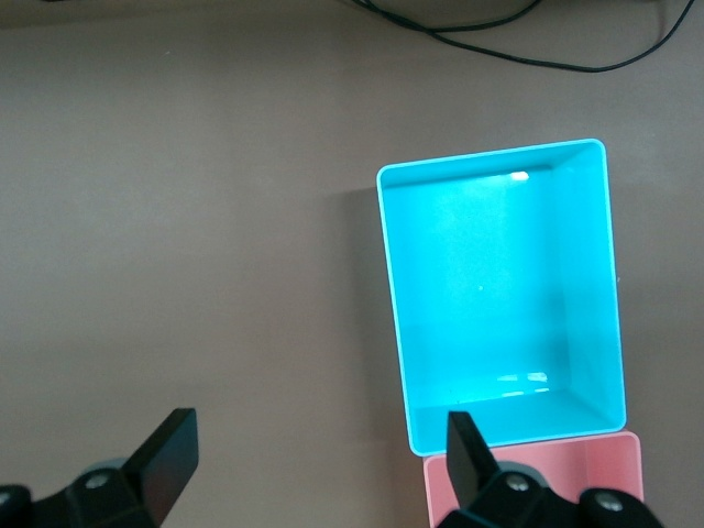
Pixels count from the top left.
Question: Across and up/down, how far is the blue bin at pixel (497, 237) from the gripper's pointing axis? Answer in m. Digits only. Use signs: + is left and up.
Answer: [-0.199, 0.052]

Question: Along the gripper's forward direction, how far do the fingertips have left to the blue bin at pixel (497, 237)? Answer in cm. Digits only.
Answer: 39.1

